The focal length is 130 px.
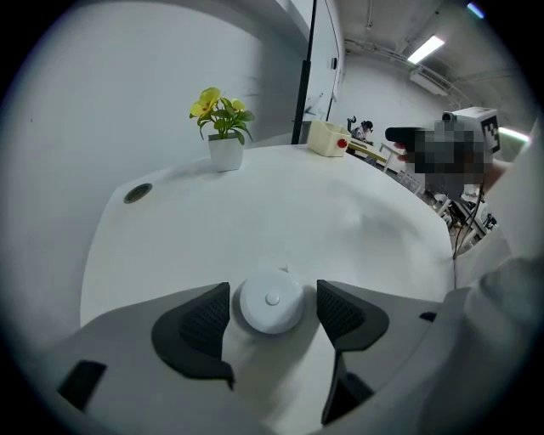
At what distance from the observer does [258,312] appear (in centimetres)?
8.4

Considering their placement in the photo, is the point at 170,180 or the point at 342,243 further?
the point at 170,180

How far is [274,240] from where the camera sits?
147mm

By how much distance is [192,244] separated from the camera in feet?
0.438

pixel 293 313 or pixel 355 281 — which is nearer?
pixel 293 313

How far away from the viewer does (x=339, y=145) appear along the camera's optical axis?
0.357 meters

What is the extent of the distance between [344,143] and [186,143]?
0.586 meters

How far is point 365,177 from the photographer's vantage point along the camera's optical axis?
0.997 ft

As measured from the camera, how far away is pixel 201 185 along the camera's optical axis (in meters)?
0.217

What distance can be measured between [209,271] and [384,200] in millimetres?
356

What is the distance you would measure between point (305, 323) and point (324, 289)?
0.112ft

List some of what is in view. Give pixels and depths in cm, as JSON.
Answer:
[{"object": "round white tape measure", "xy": [270, 302], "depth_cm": 8.8}]

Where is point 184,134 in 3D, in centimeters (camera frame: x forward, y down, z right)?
(38.8, -32.7, -33.5)

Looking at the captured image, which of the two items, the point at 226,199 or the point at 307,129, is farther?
the point at 307,129

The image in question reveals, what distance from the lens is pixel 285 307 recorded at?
8.7 cm

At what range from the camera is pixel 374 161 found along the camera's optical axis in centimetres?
257.3

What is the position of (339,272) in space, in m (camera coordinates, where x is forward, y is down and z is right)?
(0.121, 0.057, 0.074)

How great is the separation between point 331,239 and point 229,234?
0.126 metres
